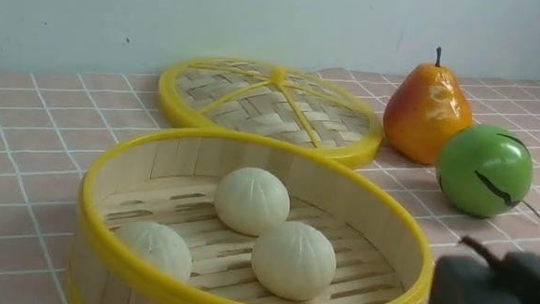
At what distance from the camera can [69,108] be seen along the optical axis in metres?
0.777

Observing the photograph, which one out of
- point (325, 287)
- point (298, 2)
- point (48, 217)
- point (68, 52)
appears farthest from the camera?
point (298, 2)

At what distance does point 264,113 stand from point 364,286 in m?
0.295

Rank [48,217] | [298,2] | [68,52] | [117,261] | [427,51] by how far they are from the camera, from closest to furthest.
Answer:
[117,261], [48,217], [68,52], [298,2], [427,51]

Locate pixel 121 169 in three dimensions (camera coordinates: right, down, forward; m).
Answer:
(-0.103, 0.012, 0.584)

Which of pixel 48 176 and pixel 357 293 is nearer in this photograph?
pixel 357 293

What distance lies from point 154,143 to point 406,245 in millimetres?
187

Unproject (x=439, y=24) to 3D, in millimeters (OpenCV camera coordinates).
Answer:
(210, -160, 1081)

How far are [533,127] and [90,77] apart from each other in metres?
0.537

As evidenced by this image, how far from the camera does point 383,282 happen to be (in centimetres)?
56.0

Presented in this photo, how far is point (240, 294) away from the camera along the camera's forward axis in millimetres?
523

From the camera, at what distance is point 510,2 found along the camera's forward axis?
1118mm

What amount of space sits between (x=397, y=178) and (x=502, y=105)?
0.357 meters

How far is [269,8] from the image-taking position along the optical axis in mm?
942

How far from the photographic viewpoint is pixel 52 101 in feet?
2.575

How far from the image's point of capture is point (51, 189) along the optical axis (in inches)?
25.05

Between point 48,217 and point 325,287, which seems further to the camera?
point 48,217

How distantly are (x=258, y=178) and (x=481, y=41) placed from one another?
2.049ft

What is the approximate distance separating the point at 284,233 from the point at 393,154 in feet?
1.135

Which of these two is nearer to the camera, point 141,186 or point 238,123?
point 141,186

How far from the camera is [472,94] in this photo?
1119mm

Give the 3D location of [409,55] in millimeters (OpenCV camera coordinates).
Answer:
(174, -122, 1082)

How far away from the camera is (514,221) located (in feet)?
2.618
